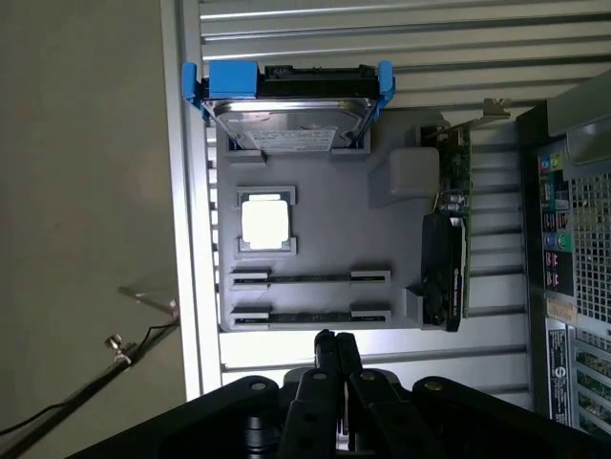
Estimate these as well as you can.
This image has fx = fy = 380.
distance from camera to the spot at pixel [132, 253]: 121 centimetres
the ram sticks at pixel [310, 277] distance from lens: 35 centimetres
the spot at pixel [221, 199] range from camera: 36 centimetres
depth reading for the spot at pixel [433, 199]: 33 centimetres
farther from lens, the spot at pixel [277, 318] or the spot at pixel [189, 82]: the spot at pixel [277, 318]
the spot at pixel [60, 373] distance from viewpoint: 122 centimetres
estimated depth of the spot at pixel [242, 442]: 10 centimetres
